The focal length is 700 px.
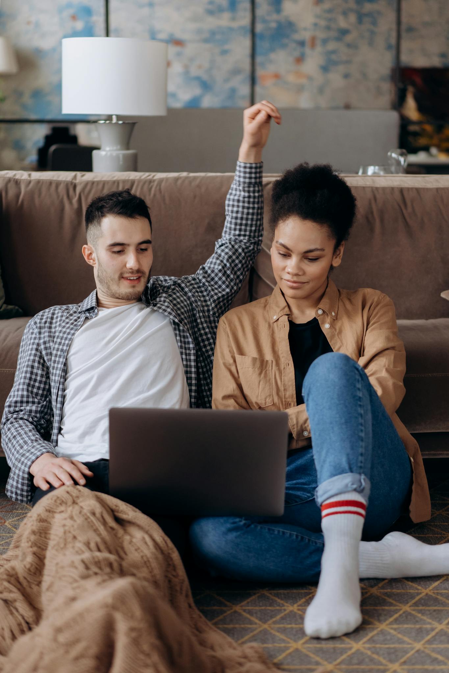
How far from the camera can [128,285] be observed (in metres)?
1.67

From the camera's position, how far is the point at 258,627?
1312 mm

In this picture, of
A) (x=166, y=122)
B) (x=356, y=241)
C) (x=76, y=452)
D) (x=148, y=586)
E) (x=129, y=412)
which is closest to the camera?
(x=148, y=586)

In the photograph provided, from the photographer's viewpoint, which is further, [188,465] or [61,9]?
[61,9]

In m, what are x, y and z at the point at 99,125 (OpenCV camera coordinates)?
(-0.56, -0.94, 3.10)

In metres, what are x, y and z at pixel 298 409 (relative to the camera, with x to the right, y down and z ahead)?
(0.16, 0.16, 1.51)

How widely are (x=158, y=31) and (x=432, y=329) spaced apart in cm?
441

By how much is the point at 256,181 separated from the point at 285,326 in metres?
0.46

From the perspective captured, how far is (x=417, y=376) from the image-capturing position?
6.22ft

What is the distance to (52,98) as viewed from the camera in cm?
562

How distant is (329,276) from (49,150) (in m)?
3.82

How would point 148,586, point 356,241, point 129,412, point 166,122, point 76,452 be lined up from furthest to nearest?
point 166,122 → point 356,241 → point 76,452 → point 129,412 → point 148,586

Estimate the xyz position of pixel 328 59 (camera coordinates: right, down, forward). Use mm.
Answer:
(841, -2248, 5664)

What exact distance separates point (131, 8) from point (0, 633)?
536 cm

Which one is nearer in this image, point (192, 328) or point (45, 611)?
point (45, 611)

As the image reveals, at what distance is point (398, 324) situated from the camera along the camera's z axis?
2.14 m

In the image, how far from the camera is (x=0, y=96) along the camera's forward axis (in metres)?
5.52

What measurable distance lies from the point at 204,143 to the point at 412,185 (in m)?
3.16

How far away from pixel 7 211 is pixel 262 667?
1.66m

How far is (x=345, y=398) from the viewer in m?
1.33

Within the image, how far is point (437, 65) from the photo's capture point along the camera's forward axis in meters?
5.75

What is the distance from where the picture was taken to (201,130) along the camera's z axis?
17.4ft

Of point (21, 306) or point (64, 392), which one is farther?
point (21, 306)
